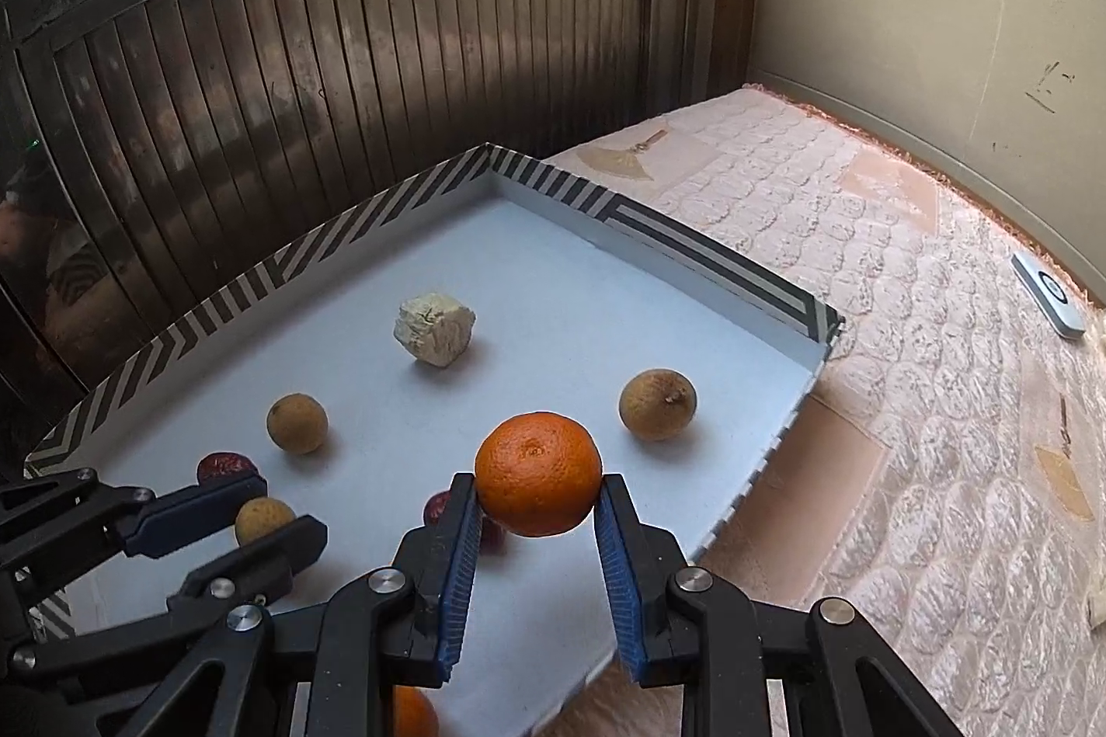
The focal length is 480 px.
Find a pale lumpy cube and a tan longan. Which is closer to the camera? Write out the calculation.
Pale lumpy cube: pixel (434, 330), depth ≈ 18.5 cm
Tan longan: pixel (263, 520), depth ≈ 12.9 cm
Comparison: 12.9 < 18.5
Closer: tan longan
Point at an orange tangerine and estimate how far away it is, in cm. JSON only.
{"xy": [539, 474], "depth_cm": 10.5}
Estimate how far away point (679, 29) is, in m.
0.504
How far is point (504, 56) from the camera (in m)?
0.377
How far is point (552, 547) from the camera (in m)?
0.152
